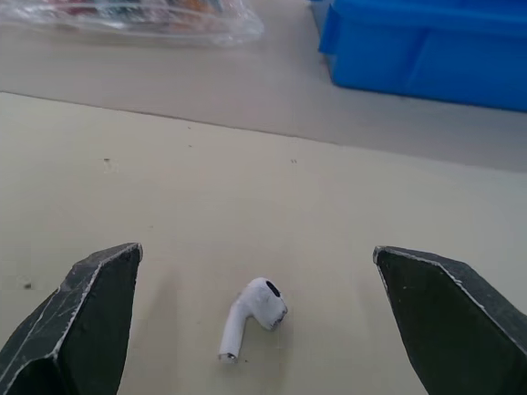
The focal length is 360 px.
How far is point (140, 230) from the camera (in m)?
0.14
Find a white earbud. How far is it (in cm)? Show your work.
Pixel: (260, 301)
Endpoints: (218, 355), (277, 288)
Size in the image = sqrt((277 - 218)**2 + (355 - 288)**2) = 89 px
Actual size ~ 3.1 cm
Distance = focal length * actual size / size in the image = 360 * 3.1 / 89 = 12.5 cm
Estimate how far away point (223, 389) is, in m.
0.10
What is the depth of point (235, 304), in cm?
12.3
